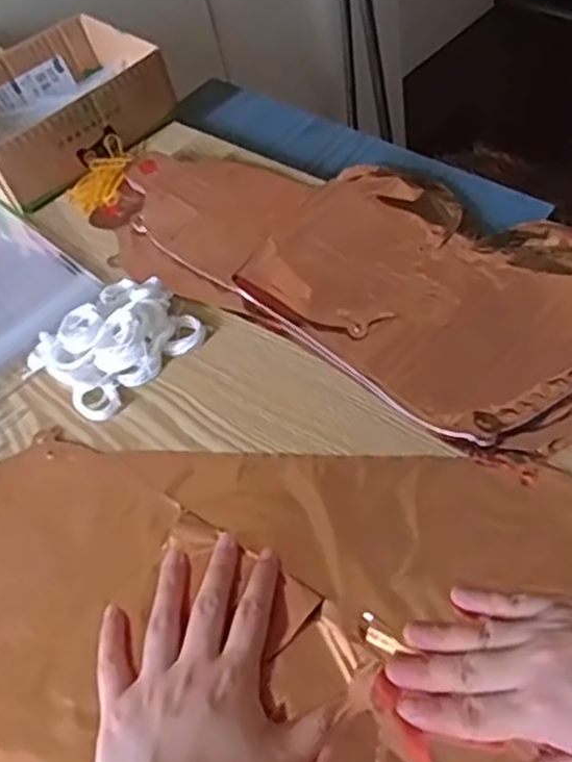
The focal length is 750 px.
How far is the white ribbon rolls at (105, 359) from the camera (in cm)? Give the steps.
Edges: (62, 386), (171, 294)
Real size ≈ 10.1 cm
Size in the image = √((171 - 62)² + (386 - 294)²) = 143 px
Distance = focal length × real size / size in the image = 750 × 10.1 / 143 = 53.0 cm
